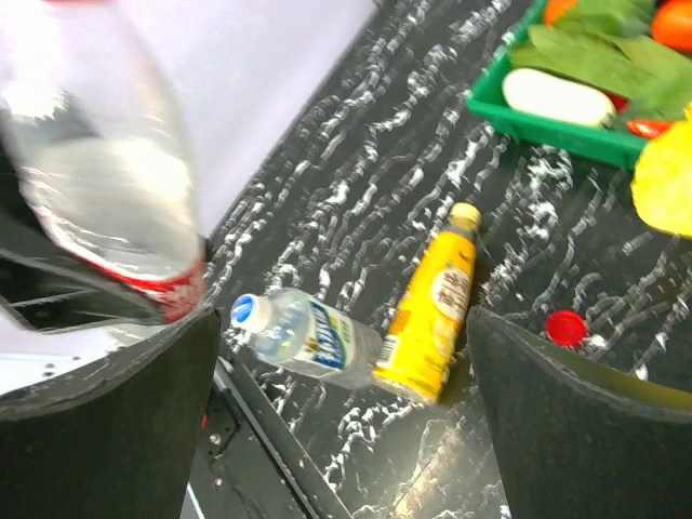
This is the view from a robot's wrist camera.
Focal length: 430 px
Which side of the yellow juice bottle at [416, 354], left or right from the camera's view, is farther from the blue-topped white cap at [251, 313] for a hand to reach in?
right

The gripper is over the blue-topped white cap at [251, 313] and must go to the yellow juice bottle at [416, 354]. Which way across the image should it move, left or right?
right

